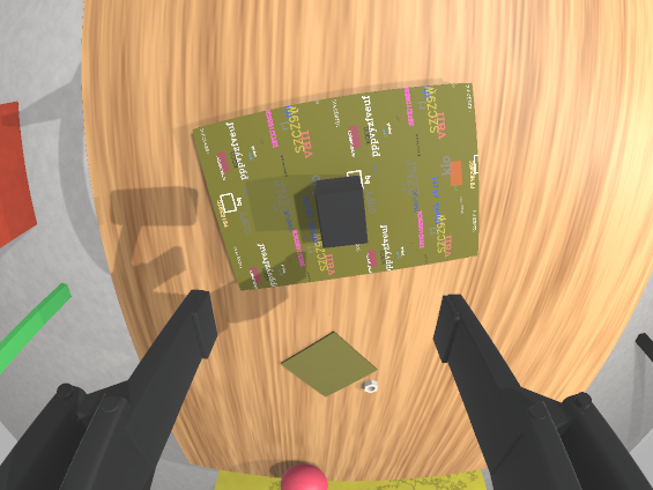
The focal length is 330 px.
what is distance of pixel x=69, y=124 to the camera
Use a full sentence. From the viewpoint of this photo, pixel x=69, y=124 is 101.3 cm away.
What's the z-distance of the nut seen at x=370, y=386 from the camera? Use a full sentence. The range from the camera to the nut seen at x=370, y=386 is 32.4 cm.
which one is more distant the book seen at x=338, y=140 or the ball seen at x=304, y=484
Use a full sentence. Of the book seen at x=338, y=140 and the ball seen at x=304, y=484, the more distant from the viewpoint is the ball.
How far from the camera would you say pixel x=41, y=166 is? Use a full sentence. Pixel x=41, y=166 lies at roughly 108.7 cm from the camera.
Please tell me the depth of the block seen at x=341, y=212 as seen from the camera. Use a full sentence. From where the picture was taken, the block seen at x=341, y=212 is about 19.3 cm away.
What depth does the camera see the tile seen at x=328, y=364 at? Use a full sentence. Relative to the camera, the tile seen at x=328, y=364 sits at a depth of 30.6 cm.
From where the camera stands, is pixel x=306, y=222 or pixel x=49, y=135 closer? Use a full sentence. Between pixel x=306, y=222 and pixel x=49, y=135, the one closer to the camera is pixel x=306, y=222.
